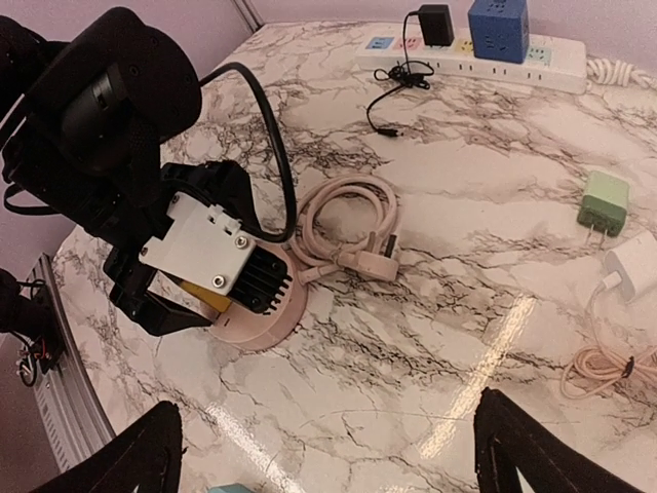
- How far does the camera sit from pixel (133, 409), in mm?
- 326 millimetres from the camera.
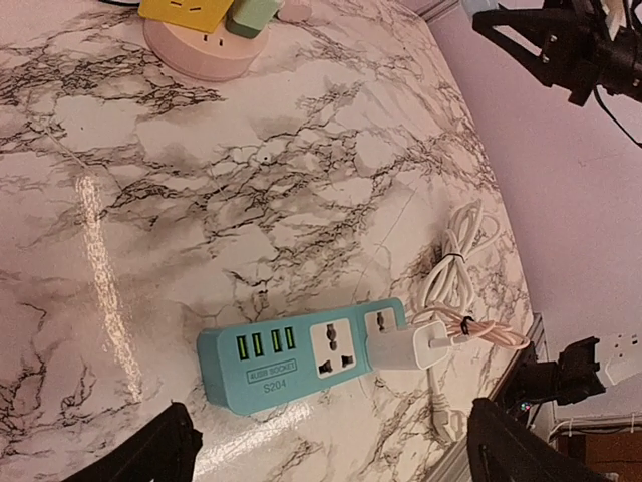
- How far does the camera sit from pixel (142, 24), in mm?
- 199 millimetres from the camera.
